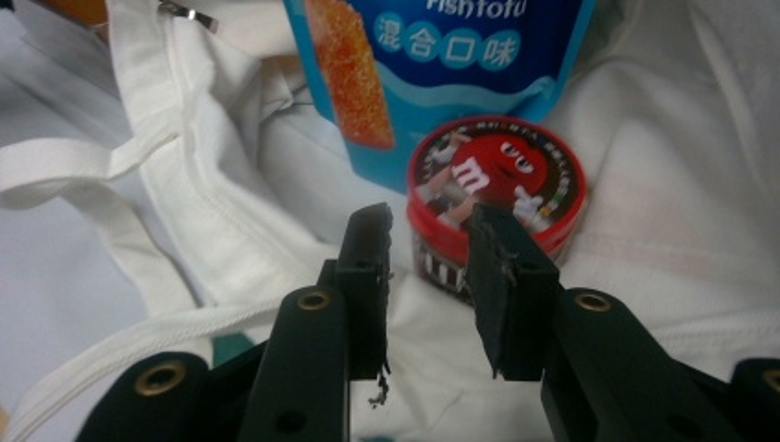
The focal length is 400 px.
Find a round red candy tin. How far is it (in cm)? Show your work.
Position in the image: (492, 161)
Edge pixels: (414, 237), (572, 153)
Apparent size = √((572 − 414)² + (237 − 153)²) = 179 px
Physical size ≈ 6.7 cm
Depth = focal length × physical size / apparent size = 400 × 6.7 / 179 = 15.0 cm
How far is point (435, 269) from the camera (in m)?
0.158
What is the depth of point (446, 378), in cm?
16.3
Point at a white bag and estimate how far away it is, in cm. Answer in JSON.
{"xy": [234, 155], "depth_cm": 18.2}
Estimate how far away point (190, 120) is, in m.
0.193
